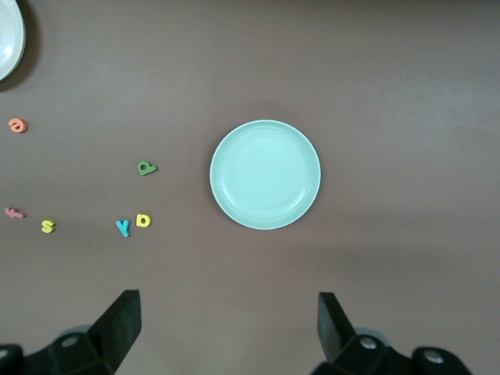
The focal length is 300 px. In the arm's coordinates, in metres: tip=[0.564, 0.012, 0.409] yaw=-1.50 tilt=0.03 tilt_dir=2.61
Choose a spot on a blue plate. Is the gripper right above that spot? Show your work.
Blue plate: at (264, 168)
Spot straight below the gripper: (247, 190)
Error right in the picture ≈ 0.032 m
Error up in the picture ≈ 0.042 m
Picture right, in the arm's axes = (cos(yaw), sin(yaw)) = (cos(-1.50), sin(-1.50)) = (0.071, -0.997)
Picture up, in the arm's axes = (-sin(yaw), cos(yaw)) = (0.997, 0.071)
Move = error right * picture right + error up * picture up = 0.032 * (0.071, -0.997) + 0.042 * (0.997, 0.071) = (0.044, -0.029) m
New position = tip + move = (0.564, 0.012) + (0.044, -0.029) = (0.608, -0.017) m
Length of the move = sqrt(0.044^2 + (-0.029)^2) = 0.053 m
Lined up (within 0.02 m)? 0.053 >= 0.02, so no
